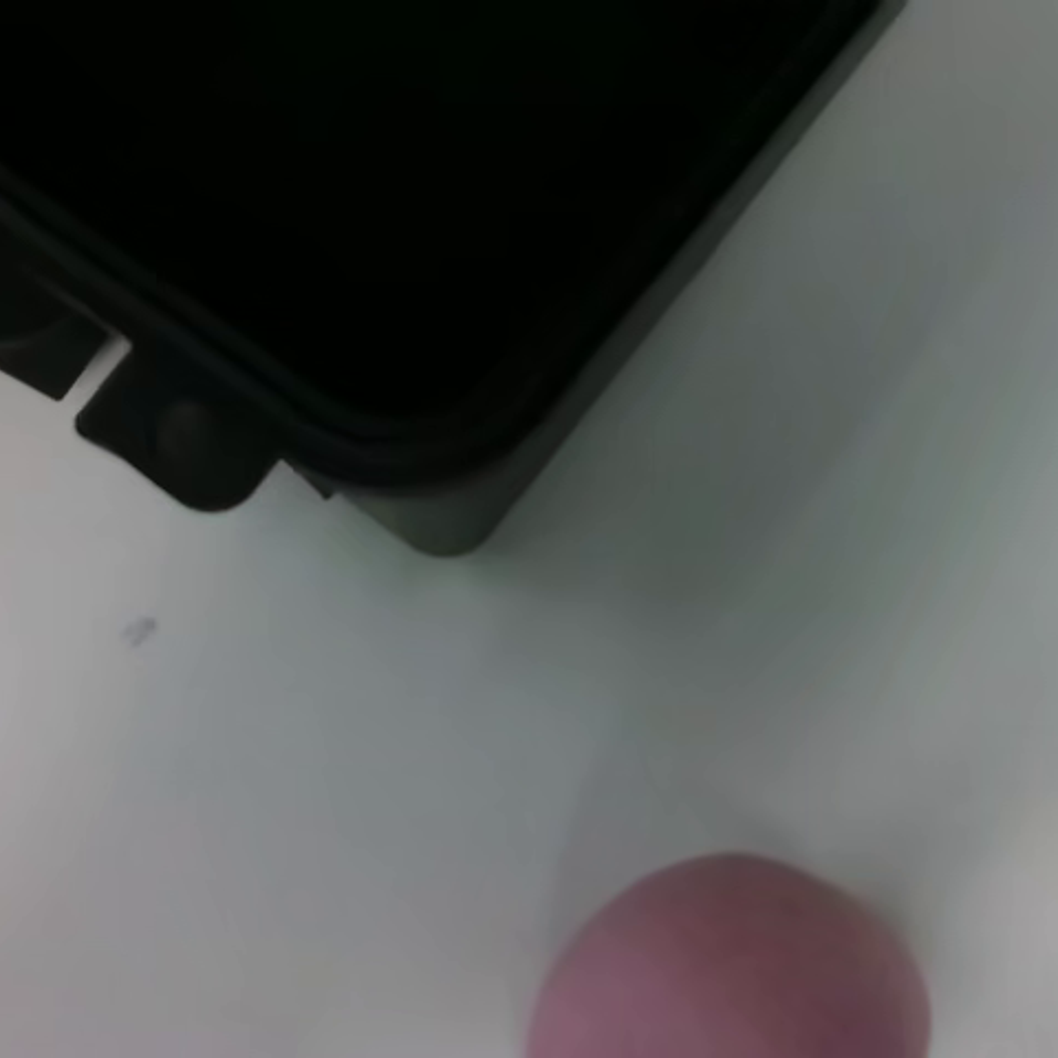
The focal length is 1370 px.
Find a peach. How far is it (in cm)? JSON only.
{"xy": [732, 970], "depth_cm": 20.4}
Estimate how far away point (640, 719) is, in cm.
22.9
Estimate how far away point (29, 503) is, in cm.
24.3
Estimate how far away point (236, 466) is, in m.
0.144
